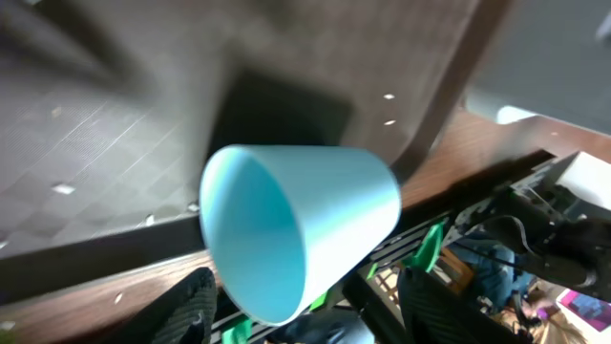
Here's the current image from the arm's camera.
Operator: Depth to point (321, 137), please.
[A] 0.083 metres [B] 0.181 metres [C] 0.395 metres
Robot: B
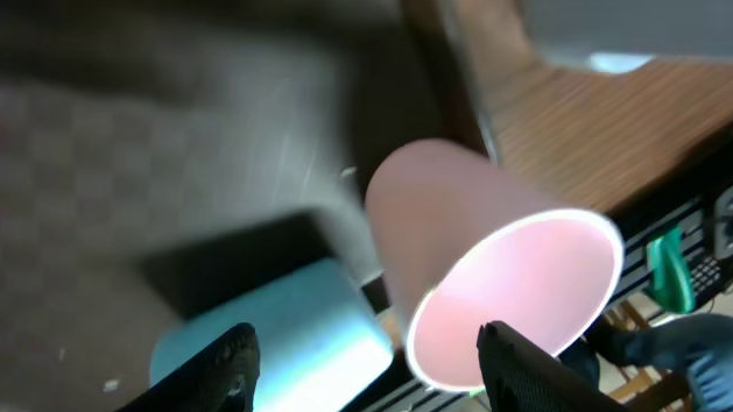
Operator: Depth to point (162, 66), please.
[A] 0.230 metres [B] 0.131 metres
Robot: B
